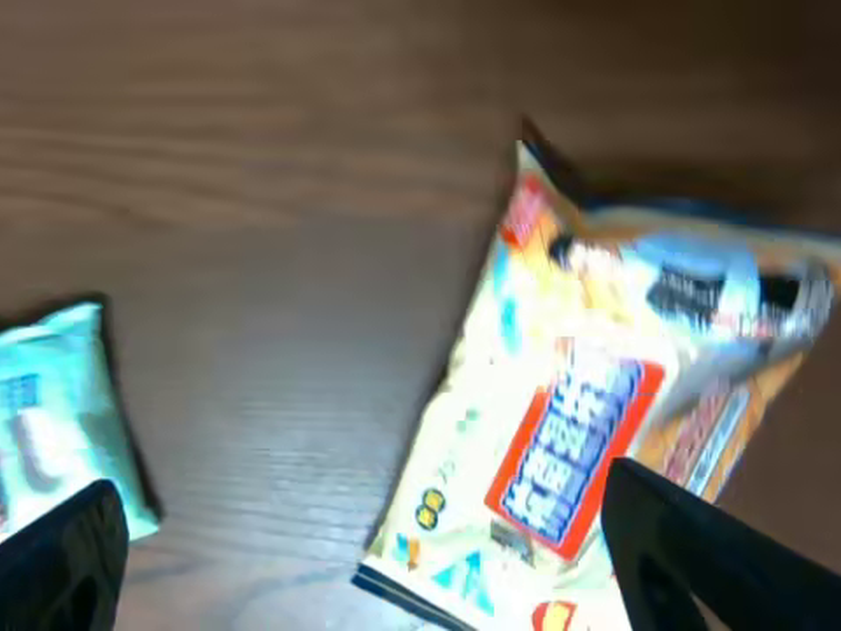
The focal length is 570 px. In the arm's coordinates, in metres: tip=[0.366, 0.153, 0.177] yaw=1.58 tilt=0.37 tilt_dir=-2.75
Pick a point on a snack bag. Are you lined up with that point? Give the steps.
Snack bag: pixel (584, 404)
Spot straight below the gripper: (404, 350)
Offset right in the image ≈ 0.074 m
Offset up in the image ≈ -0.013 m
Image right, in the arm's axes = (cos(yaw), sin(yaw)) = (cos(1.58), sin(1.58)) = (-0.009, 1.000)
Image up, in the arm's axes = (-sin(yaw), cos(yaw)) = (-1.000, -0.009)
Move = offset right * image right + offset up * image up = 0.074 * (-0.009, 1.000) + (-0.013) * (-1.000, -0.009) = (0.012, 0.074) m
Goal = tip + move = (0.366, 0.153) + (0.012, 0.074) = (0.378, 0.227) m
Distance to move = sqrt(0.012^2 + 0.074^2) = 0.075 m
Lined up (within 0.02 m)? 0.075 >= 0.02, so no
